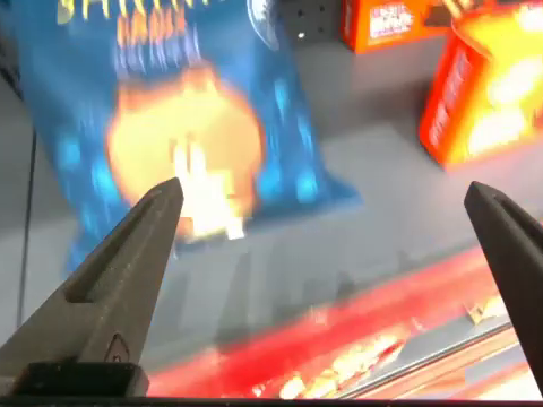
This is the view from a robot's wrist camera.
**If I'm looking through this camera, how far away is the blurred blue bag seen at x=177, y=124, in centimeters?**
23 centimeters

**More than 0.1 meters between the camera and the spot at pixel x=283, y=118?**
yes

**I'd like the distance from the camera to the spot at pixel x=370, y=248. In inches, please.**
10 inches

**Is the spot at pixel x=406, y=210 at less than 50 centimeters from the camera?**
yes

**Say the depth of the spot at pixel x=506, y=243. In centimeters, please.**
9 centimeters

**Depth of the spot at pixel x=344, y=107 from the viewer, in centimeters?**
34 centimeters

